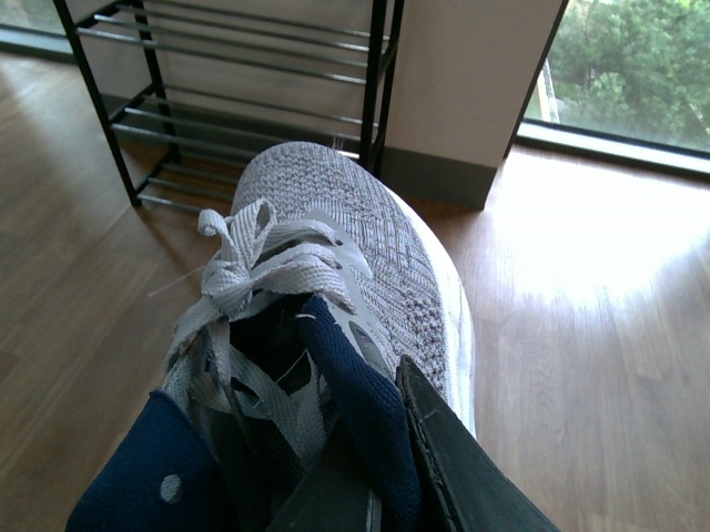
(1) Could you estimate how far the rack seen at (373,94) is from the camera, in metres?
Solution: ~0.587 m
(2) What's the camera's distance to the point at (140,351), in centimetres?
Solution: ~69.3 cm
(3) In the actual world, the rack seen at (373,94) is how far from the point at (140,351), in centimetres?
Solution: ~52.4 cm
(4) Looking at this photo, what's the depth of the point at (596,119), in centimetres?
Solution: ~110.9 cm
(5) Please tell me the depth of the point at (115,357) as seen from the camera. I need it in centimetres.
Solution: ~68.4 cm
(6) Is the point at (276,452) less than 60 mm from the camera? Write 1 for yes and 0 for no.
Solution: 0
